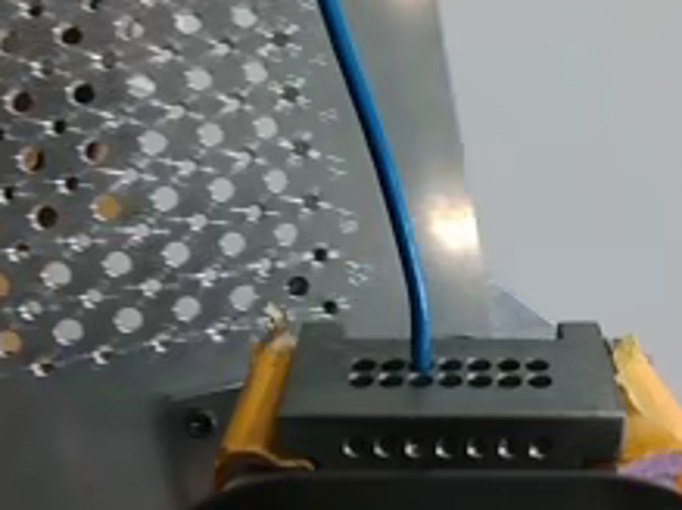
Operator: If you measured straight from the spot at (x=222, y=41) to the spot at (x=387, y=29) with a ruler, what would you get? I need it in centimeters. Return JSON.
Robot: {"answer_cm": 6.0}
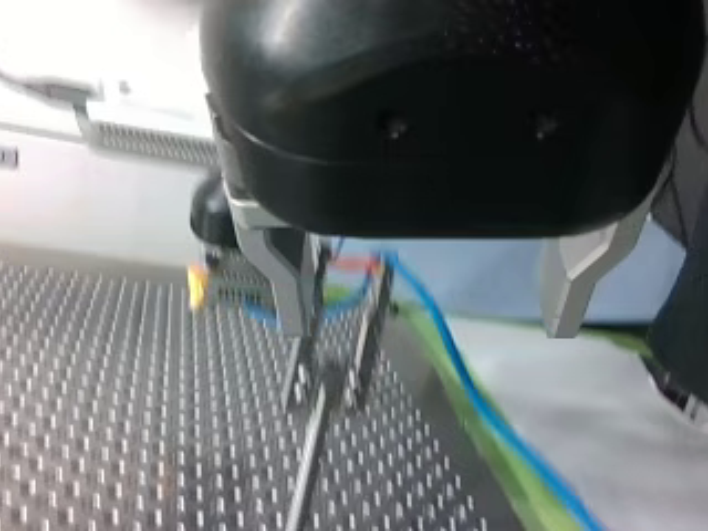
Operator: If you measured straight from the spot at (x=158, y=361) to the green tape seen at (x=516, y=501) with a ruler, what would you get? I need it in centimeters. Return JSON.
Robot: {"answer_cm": 26.4}
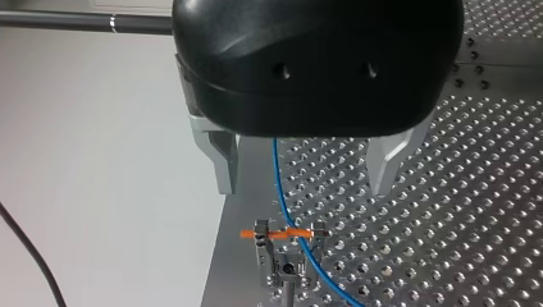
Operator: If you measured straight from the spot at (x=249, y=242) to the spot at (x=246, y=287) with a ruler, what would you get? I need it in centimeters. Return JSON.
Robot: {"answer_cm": 4.1}
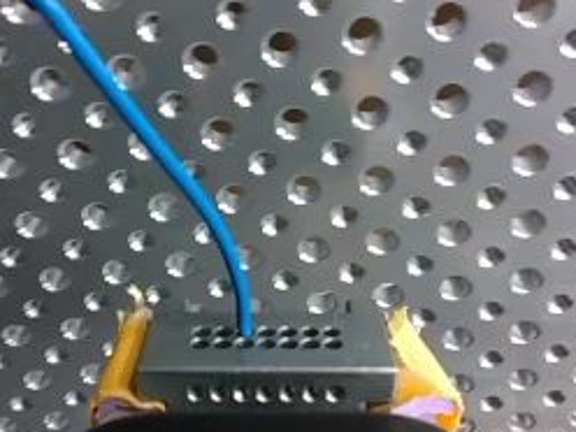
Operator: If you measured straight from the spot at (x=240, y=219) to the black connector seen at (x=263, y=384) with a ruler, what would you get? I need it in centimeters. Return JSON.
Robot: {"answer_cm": 9.7}
